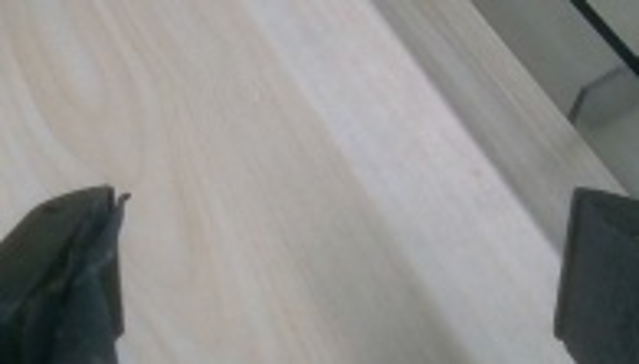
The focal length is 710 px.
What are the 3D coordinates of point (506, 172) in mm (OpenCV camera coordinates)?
(42, -2, 166)

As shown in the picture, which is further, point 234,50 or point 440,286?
point 234,50

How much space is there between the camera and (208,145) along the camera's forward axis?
176mm

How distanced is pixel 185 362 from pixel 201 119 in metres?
0.060

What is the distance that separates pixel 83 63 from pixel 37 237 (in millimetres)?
118

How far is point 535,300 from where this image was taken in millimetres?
155

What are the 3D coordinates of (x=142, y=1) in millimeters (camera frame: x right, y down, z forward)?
(-49, -50, 194)

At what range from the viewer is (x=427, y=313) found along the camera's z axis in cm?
15.6

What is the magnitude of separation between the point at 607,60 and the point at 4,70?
5.96 inches

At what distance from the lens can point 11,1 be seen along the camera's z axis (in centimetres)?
19.9

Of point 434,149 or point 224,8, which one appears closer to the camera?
point 434,149

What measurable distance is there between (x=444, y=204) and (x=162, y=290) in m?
0.068

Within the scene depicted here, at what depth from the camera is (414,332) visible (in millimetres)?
155

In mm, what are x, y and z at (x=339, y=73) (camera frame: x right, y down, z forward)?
(5, -27, 179)

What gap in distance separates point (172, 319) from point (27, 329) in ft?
0.320

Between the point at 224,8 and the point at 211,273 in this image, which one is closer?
the point at 211,273

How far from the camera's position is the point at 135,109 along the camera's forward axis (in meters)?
0.182

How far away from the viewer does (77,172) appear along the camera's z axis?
0.583 feet

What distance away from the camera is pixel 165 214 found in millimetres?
171

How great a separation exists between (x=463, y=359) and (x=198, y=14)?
0.363 ft

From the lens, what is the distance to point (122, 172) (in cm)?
17.6
